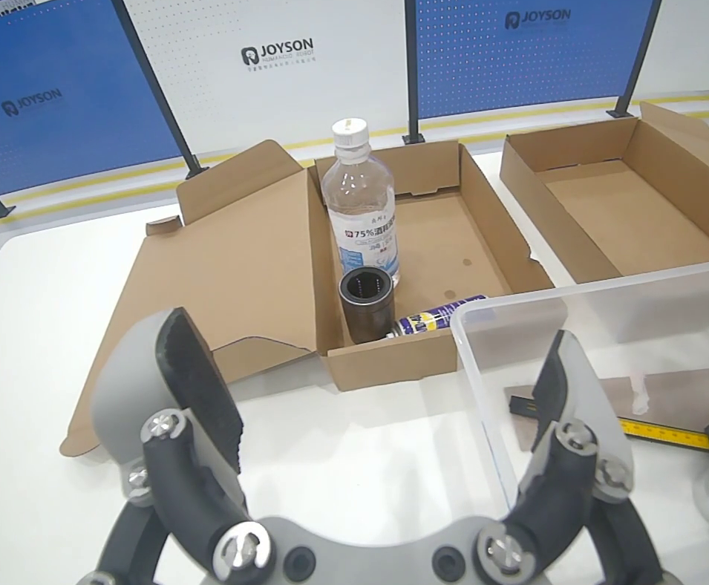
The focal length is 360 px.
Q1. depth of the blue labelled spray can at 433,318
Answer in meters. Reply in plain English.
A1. The blue labelled spray can at 433,318 sits about 0.326m away.

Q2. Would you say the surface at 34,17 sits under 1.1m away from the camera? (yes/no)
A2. no

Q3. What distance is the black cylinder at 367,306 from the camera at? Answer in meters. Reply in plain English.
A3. Estimated at 0.317m.

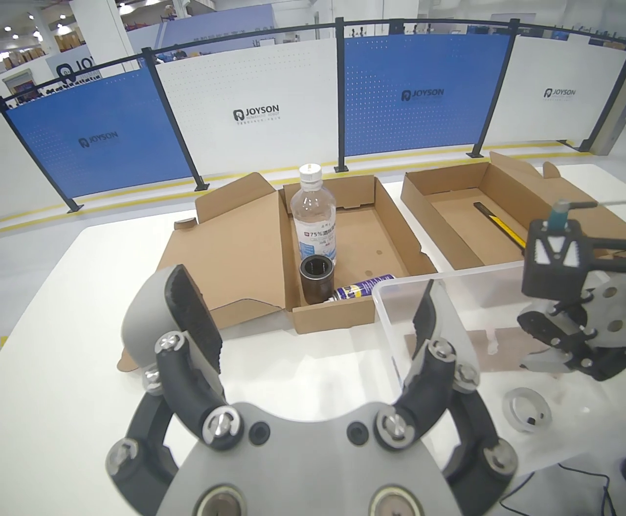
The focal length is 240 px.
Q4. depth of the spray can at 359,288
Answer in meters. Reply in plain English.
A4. The spray can at 359,288 sits about 0.342m away.

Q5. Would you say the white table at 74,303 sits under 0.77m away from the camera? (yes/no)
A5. yes

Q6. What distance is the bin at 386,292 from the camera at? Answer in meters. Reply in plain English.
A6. Estimated at 0.286m.

